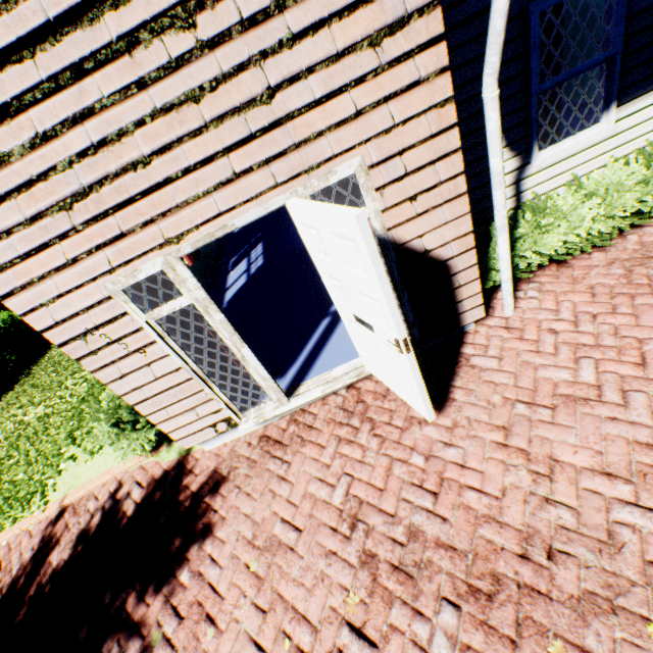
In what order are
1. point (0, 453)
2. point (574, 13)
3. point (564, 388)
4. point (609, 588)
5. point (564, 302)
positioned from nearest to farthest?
point (609, 588) → point (564, 388) → point (564, 302) → point (574, 13) → point (0, 453)

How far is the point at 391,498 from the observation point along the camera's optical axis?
3043mm

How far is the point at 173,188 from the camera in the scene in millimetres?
2574

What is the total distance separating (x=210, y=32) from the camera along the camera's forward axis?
2.12 meters

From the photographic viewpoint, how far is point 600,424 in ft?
9.10

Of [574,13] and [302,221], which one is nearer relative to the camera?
[302,221]

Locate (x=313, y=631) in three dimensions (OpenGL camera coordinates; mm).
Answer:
(-101, -2409, -2582)

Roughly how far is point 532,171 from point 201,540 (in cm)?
596

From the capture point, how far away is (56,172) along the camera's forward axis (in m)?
2.38

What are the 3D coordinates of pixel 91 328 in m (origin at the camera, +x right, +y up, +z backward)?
(-2.23, -0.01, -3.10)

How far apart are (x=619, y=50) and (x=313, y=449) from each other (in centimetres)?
559

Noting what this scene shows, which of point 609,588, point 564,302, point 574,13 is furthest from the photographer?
point 574,13

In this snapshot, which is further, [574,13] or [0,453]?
[0,453]

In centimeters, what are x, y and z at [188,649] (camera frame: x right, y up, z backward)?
(-122, -284, -288)

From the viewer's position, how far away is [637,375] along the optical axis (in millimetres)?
2934

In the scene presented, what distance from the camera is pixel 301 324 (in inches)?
210

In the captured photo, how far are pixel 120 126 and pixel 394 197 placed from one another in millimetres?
2166

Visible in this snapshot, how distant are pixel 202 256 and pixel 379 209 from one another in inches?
283

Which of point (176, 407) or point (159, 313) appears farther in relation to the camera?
point (176, 407)

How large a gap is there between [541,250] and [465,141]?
5.19ft

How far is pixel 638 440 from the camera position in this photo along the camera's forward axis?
259 cm

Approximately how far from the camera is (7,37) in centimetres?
197

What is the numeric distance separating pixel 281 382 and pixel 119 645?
301 centimetres
